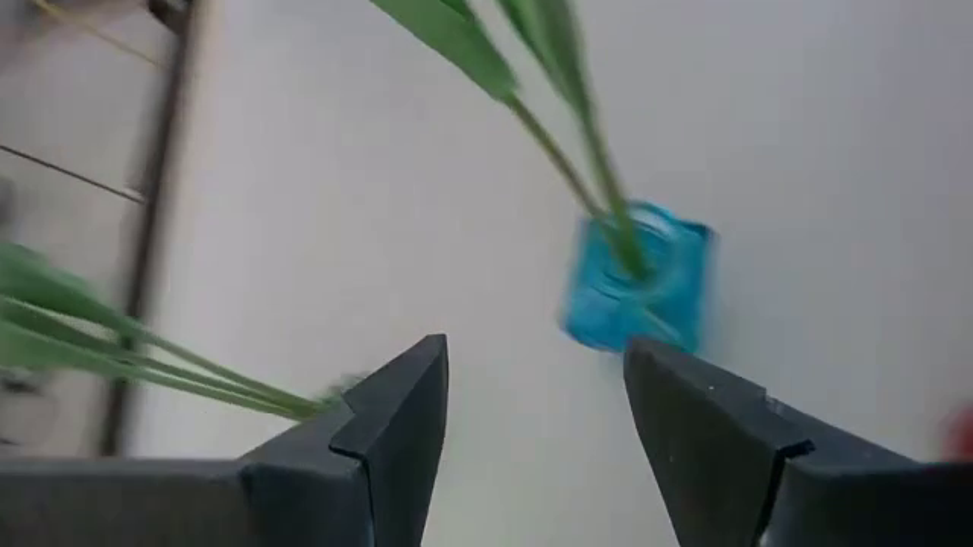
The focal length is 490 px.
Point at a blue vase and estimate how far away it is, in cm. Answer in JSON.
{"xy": [616, 310], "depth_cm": 23.4}
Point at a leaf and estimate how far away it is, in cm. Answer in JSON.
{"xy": [475, 50], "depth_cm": 15.5}
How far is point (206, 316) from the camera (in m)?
0.451
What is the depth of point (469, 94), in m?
0.441
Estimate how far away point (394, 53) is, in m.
0.488
